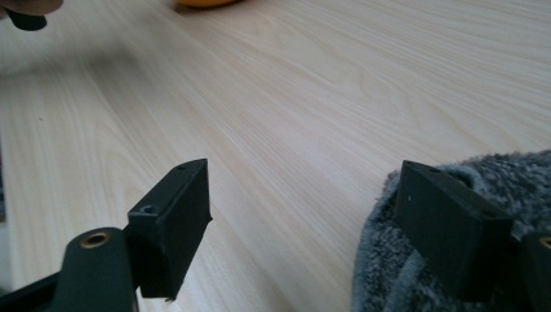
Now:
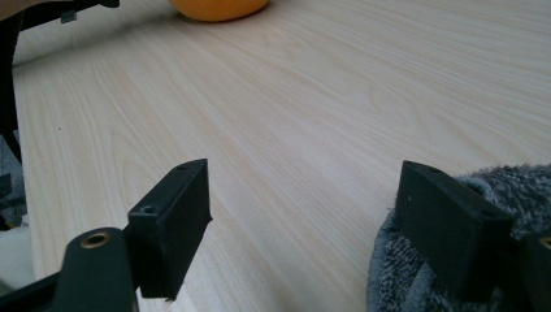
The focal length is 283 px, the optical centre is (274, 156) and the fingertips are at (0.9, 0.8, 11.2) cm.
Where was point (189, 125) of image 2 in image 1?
[174, 114]
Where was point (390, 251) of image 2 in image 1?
[377, 242]
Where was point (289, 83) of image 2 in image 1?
[278, 72]
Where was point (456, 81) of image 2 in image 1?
[449, 68]
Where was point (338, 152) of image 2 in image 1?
[327, 142]
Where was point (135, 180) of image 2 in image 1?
[118, 171]
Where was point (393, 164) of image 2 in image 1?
[382, 153]
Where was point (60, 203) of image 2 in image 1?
[40, 196]
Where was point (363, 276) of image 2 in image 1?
[349, 268]
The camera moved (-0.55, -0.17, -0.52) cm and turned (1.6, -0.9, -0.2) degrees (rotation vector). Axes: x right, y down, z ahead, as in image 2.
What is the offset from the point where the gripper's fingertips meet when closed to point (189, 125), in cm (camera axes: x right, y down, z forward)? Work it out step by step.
In image 1: (174, 114)
Lens distortion: small, but the point shifts too little to triangulate reliably
Estimated depth ≈ 22.3 cm
Right of the camera = (x - centre x) · depth / focal length = (189 - 274) · 22.3 / 283 = -6.7 cm
Down from the camera = (y - centre y) · depth / focal length = (125 - 156) · 22.3 / 283 = -2.4 cm
From the fingertips = (right, down, depth) - fingertips = (-6.7, -2.4, 22.3) - (0.9, 0.8, 11.2) = (-7.6, -3.2, 11.1) cm
Between the fingers? no
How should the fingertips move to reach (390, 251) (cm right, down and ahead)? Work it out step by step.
In image 1: (377, 242)
Lens distortion: small
Without the rotation = (377, 242) rotated by (-1.6, 0.9, 0.2) degrees = (383, 252)
Shift in x = 383 - 390 = -7 px, too small to triangulate
Estimated depth ≈ 10.8 cm
Right of the camera = (x - centre x) · depth / focal length = (390 - 274) · 10.8 / 283 = 4.4 cm
Down from the camera = (y - centre y) · depth / focal length = (251 - 156) · 10.8 / 283 = 3.6 cm
From the fingertips = (right, down, depth) - fingertips = (4.4, 3.6, 10.8) - (0.9, 0.8, 11.2) = (3.5, 2.8, -0.4) cm
Between the fingers? no
